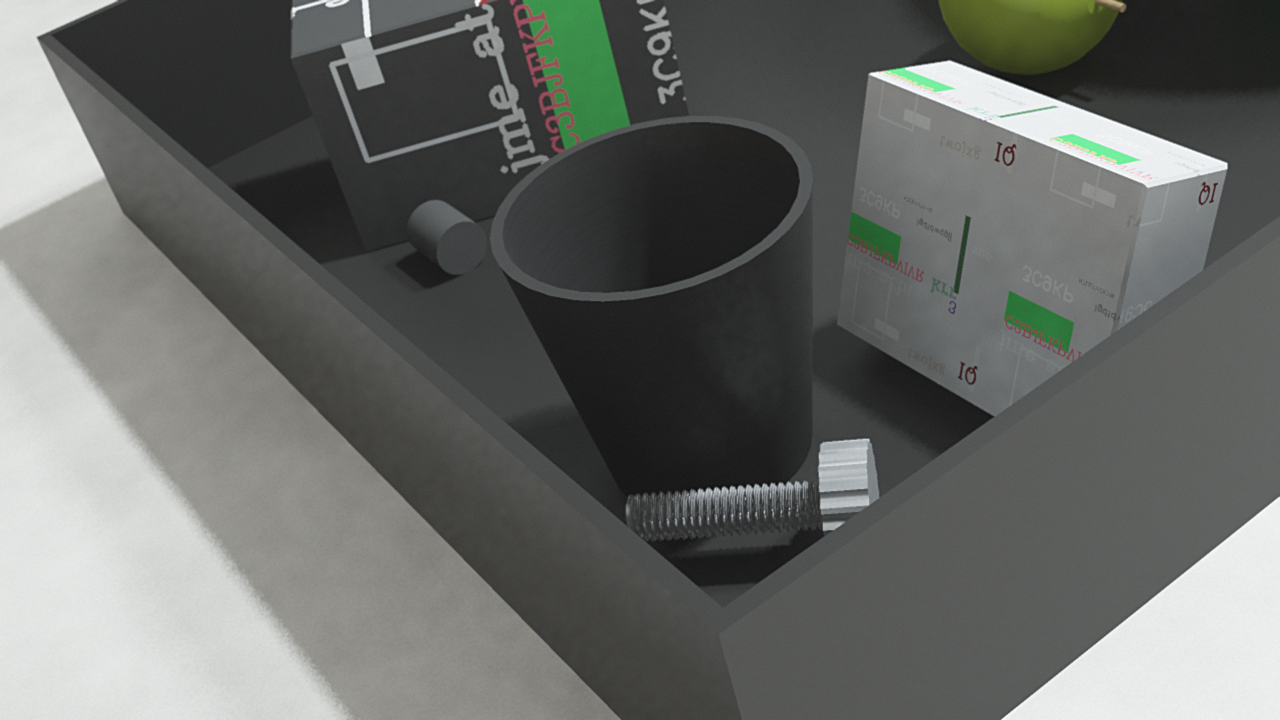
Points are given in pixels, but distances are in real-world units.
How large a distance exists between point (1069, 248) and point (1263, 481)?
0.068 m

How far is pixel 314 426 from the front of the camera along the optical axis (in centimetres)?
46.0

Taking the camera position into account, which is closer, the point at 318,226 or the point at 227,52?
the point at 318,226

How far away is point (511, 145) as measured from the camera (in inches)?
20.15

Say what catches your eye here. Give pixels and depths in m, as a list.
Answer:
- bolt (766, 504): 0.361 m
- cup (685, 345): 0.346 m

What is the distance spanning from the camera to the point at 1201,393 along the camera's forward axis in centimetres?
31.9

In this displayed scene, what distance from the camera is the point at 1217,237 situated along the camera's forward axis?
17.04 inches

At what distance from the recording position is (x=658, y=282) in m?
0.413

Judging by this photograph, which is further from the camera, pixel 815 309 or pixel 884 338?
pixel 815 309

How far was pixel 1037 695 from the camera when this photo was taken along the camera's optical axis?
329 millimetres

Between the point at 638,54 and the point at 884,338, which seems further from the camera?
the point at 638,54

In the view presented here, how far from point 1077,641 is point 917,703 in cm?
4.7

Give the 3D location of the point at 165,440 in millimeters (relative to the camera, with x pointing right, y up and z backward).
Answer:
(-143, -24, -471)

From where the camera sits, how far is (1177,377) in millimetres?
311

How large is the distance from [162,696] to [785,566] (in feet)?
0.624

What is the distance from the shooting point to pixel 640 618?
11.60 inches

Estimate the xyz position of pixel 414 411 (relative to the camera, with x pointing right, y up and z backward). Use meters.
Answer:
(-0.052, -0.012, -0.362)

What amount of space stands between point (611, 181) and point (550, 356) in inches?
2.12
